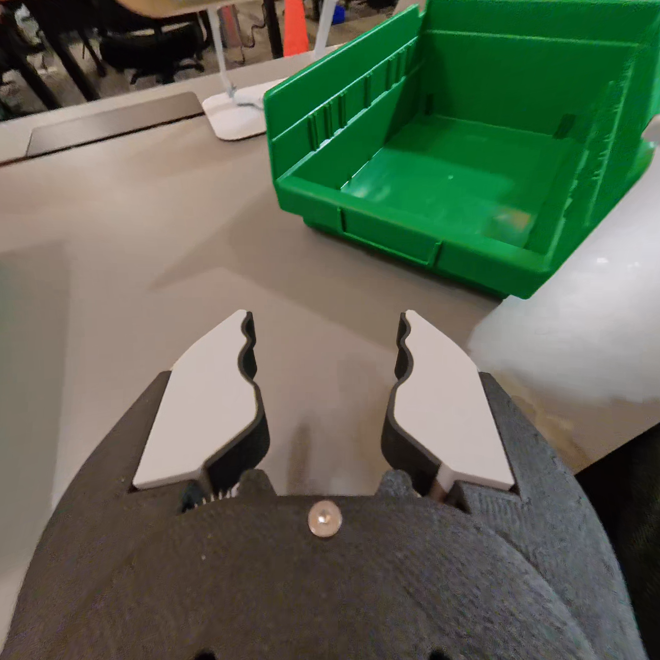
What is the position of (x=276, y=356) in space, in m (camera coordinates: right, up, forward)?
(-0.038, -0.019, 0.196)

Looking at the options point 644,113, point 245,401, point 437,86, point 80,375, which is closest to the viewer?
point 245,401

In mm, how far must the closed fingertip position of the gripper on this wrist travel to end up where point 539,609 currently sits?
120

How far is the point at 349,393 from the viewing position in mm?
179

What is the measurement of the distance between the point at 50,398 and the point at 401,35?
442 millimetres

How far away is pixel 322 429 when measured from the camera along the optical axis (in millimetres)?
168

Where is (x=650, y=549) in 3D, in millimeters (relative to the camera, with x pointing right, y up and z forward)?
(166, -114, 143)

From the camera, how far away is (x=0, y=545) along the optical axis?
0.15 metres

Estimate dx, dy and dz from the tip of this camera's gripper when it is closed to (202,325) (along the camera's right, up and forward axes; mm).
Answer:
(-98, -5, 71)

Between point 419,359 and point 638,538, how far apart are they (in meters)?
0.17

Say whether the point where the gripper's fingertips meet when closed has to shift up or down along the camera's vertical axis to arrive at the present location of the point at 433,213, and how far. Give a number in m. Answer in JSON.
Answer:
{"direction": "up", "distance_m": 0.103}

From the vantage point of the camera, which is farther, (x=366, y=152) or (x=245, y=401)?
(x=366, y=152)

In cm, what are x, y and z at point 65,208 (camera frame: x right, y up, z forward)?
(-29.9, 13.7, 31.2)

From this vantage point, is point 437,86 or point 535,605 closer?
point 535,605

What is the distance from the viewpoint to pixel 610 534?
15.0cm

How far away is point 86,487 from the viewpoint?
0.191 ft

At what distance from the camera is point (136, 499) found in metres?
0.06

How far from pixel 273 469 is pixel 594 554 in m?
0.14

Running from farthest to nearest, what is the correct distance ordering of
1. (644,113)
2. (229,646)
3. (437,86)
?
(437,86)
(644,113)
(229,646)

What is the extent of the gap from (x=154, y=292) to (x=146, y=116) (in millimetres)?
389

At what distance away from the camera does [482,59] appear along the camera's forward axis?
301 mm

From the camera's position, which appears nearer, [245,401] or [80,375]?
[245,401]

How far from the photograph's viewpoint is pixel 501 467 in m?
0.06

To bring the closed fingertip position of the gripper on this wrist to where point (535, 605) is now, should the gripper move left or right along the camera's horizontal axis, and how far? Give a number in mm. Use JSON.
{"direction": "right", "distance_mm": 32}

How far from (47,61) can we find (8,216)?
490.4 centimetres

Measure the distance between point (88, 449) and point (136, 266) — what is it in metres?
0.16

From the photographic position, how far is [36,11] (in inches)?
42.07
